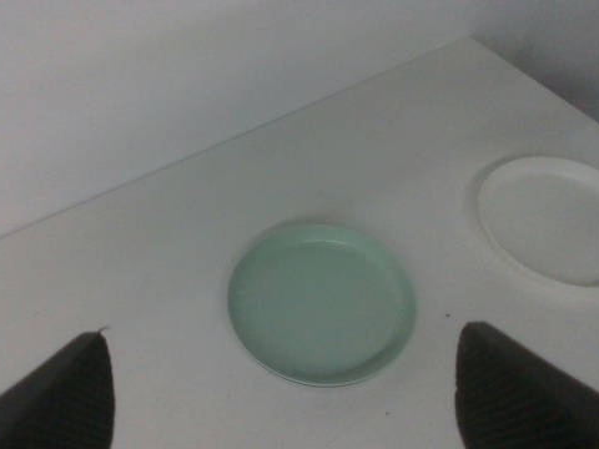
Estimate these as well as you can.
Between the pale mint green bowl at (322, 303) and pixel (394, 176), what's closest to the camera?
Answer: Going with the pale mint green bowl at (322, 303).
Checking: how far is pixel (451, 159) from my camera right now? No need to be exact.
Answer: About 28 in.
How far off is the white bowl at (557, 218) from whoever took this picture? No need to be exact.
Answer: Maybe 25 in.
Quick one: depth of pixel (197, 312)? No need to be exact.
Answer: Around 23 in.
